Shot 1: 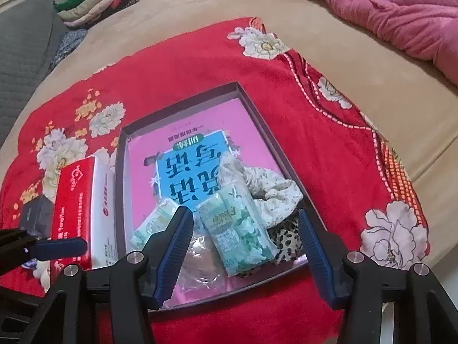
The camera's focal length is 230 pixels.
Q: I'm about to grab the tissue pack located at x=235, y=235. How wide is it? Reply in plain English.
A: It measures about 4.8 cm.
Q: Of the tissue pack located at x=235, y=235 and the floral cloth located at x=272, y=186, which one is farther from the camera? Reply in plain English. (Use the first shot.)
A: The floral cloth, it's more distant.
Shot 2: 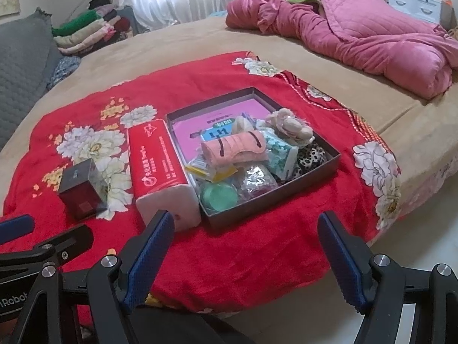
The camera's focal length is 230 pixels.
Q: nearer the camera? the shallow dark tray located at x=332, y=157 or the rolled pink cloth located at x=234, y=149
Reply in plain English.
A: I'd say the rolled pink cloth.
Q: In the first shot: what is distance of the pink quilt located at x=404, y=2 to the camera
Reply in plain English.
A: I'd estimate 39.9 cm.
